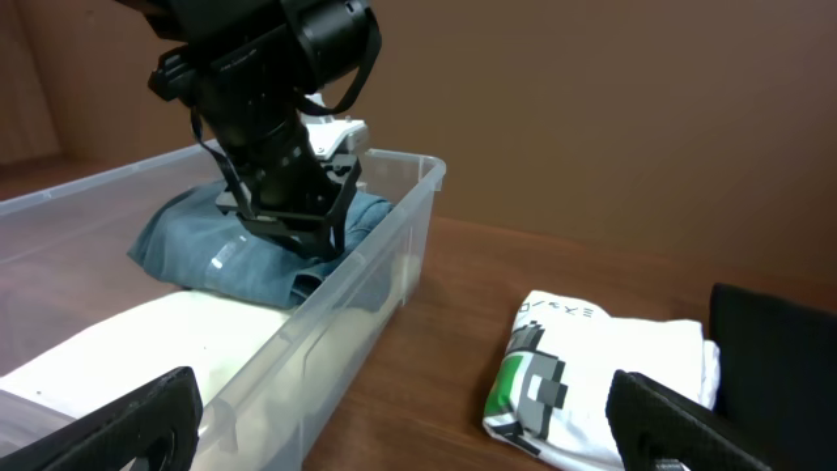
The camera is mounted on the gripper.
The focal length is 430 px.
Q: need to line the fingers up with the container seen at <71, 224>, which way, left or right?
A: left
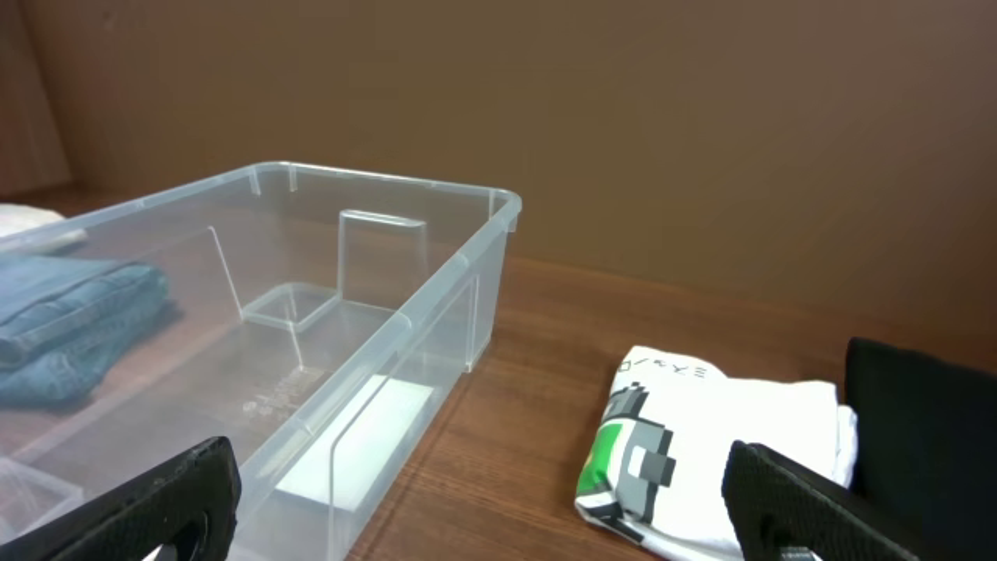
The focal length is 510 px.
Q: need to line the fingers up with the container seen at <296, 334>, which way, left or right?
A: left
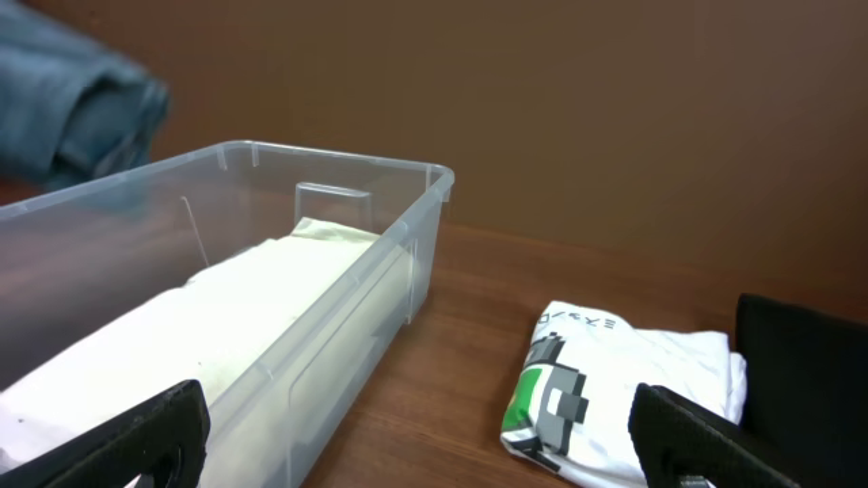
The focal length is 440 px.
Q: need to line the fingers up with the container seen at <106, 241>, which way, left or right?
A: left
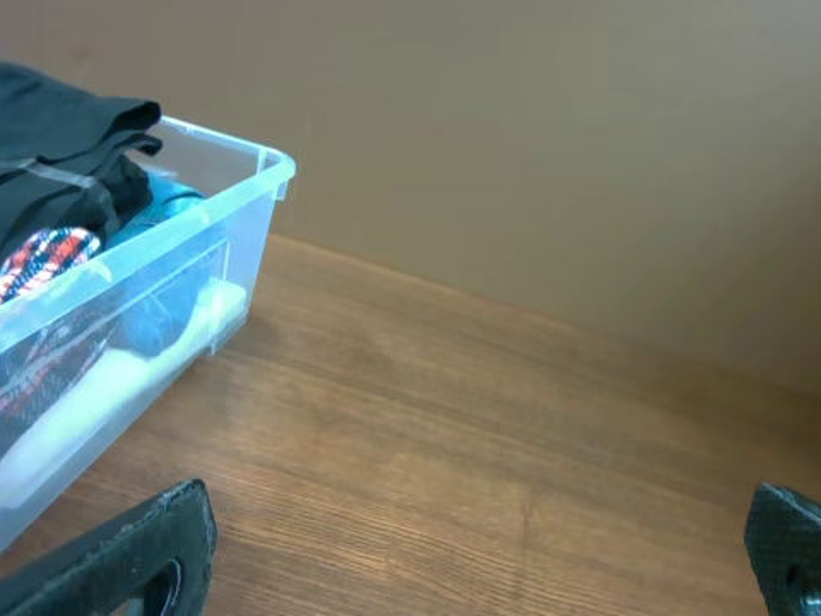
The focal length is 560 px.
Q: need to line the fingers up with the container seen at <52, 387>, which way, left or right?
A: left
